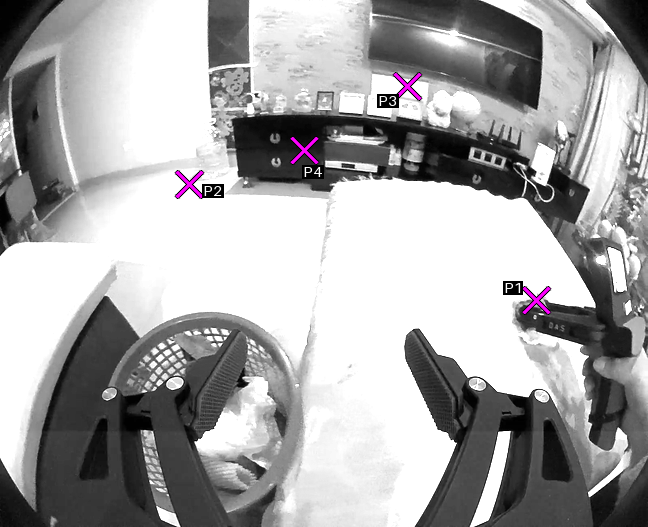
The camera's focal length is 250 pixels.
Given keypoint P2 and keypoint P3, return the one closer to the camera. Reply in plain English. The nearer to the camera, of keypoint P2 and keypoint P3, is keypoint P3.
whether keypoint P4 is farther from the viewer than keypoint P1 yep
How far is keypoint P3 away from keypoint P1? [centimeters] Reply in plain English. The direct distance between keypoint P3 and keypoint P1 works out to 157.5 cm.
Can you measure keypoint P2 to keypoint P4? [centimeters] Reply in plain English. Straight-line distance, keypoint P2 to keypoint P4: 88.2 cm.
